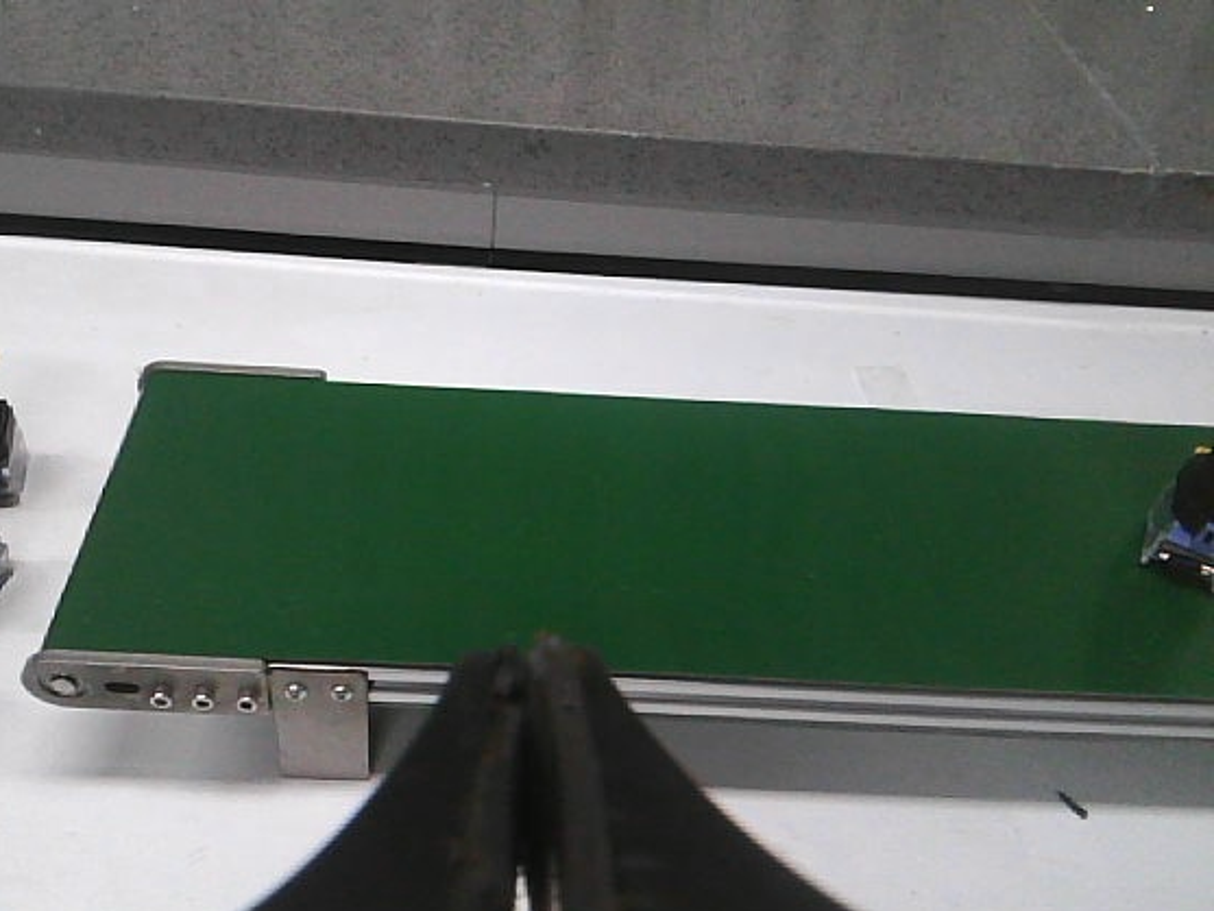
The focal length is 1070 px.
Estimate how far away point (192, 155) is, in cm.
60.7
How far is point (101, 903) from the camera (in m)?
0.371
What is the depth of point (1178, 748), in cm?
44.4
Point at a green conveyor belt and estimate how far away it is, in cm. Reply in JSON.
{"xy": [286, 517], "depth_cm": 41.1}
